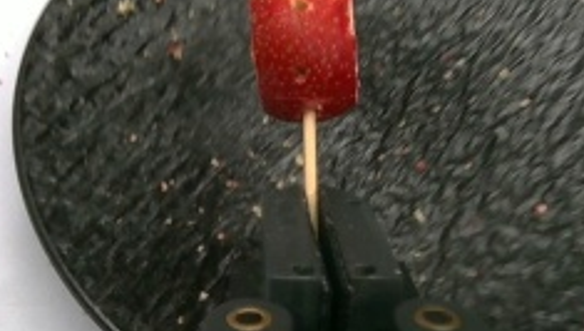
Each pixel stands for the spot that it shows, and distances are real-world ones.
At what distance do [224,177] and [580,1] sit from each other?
0.154 meters

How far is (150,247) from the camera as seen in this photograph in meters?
0.140

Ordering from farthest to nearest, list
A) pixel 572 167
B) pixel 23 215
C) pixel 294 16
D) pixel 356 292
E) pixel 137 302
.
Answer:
pixel 572 167 > pixel 23 215 > pixel 137 302 > pixel 294 16 > pixel 356 292

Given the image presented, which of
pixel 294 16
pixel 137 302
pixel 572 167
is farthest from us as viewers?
pixel 572 167

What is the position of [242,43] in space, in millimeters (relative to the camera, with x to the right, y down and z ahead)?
(-18, -42, 191)

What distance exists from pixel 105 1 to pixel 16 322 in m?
0.106

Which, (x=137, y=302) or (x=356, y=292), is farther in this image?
(x=137, y=302)

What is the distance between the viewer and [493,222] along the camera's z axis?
0.170m

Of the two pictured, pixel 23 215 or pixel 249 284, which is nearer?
pixel 249 284

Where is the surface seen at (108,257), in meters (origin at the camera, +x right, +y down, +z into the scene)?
(-0.047, 0.023, 0.133)

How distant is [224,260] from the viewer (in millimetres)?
145

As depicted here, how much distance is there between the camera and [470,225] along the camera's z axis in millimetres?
169

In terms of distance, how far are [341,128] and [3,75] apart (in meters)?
0.116

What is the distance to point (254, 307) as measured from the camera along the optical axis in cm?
7.3

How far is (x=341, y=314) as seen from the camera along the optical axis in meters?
0.078

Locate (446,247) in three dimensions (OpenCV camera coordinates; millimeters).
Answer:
(46, 25, 163)

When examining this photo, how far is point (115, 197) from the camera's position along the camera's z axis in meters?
0.146

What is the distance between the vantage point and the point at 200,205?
155 mm

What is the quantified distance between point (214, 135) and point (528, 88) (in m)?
0.114

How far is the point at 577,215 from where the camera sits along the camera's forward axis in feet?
0.565

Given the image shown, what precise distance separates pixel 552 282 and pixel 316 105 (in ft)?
0.325

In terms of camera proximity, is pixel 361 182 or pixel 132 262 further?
pixel 361 182

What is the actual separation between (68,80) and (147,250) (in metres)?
0.060
